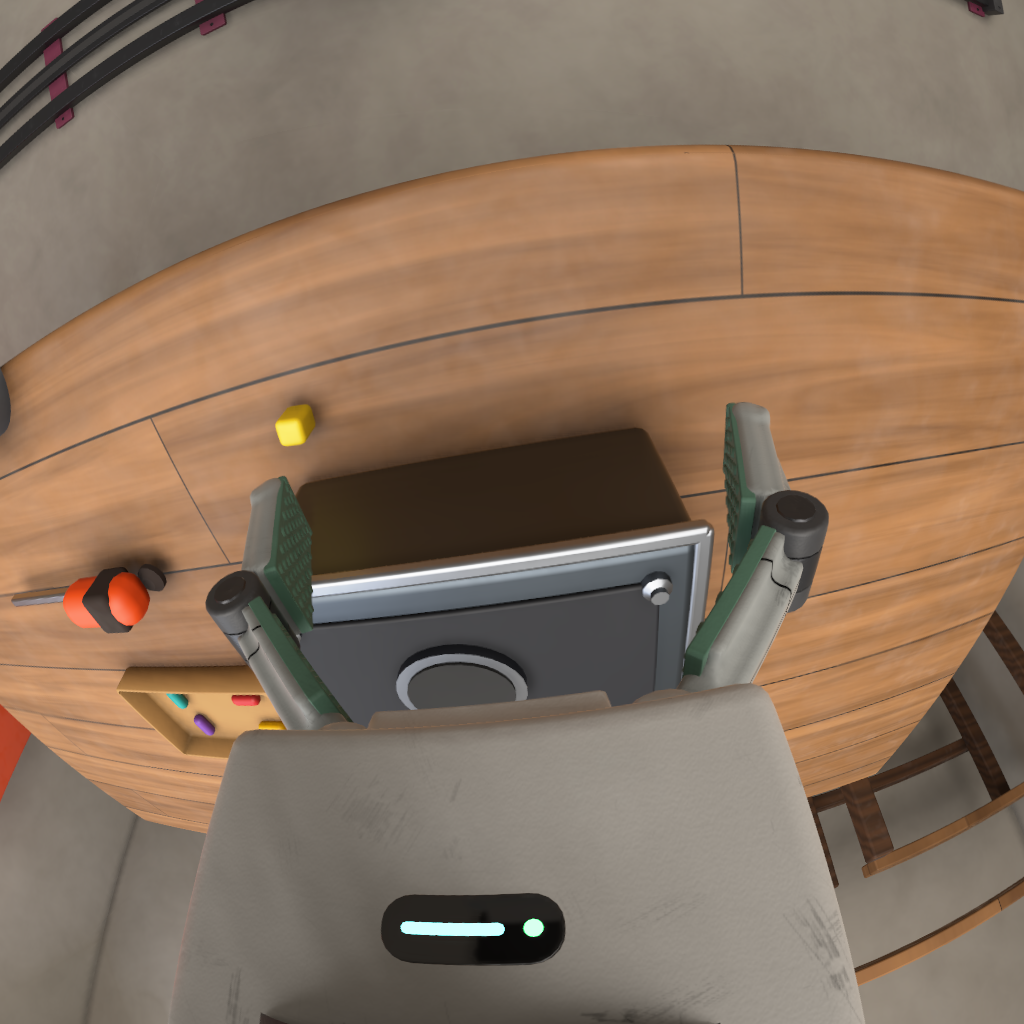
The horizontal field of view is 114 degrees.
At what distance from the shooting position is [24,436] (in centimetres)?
27.6

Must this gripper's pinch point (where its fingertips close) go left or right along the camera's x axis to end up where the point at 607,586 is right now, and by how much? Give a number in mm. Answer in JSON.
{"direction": "right", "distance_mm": 44}

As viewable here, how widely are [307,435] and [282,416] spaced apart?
0.018 metres

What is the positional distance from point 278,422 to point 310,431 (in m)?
0.020

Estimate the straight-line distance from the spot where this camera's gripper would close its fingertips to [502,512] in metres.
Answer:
0.088

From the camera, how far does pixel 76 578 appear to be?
36.6 cm

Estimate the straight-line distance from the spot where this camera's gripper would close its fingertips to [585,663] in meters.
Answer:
0.134

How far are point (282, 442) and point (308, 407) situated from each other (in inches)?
1.00

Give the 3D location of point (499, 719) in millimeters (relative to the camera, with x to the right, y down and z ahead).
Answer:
(-2, 28, 66)

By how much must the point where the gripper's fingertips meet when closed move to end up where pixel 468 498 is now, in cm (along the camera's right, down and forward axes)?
(-2.0, 0.7, 10.1)

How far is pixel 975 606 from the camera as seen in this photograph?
1.402 feet

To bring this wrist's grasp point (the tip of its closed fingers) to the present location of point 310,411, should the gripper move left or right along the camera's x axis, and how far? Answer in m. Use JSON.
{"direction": "left", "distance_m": 0.114}

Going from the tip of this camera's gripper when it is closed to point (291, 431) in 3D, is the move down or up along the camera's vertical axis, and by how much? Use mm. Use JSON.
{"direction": "up", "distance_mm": 31}

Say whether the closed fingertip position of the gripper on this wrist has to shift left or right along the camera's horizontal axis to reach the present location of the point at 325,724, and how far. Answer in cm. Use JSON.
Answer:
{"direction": "left", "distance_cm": 3.2}

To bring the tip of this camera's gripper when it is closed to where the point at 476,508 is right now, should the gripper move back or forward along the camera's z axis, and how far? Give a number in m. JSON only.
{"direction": "forward", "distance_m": 0.093}

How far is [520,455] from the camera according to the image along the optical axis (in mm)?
284

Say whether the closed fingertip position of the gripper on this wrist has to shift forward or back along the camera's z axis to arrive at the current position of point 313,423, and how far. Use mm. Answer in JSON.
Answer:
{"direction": "forward", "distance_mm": 124}

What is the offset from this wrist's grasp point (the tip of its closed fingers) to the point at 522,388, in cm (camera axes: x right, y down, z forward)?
(0.8, -5.5, 12.2)

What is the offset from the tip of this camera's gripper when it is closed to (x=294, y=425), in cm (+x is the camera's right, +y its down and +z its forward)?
(-11.7, -3.4, 10.5)

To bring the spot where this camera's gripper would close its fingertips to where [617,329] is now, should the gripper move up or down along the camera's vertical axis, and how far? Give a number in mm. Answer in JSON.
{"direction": "up", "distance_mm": 84}
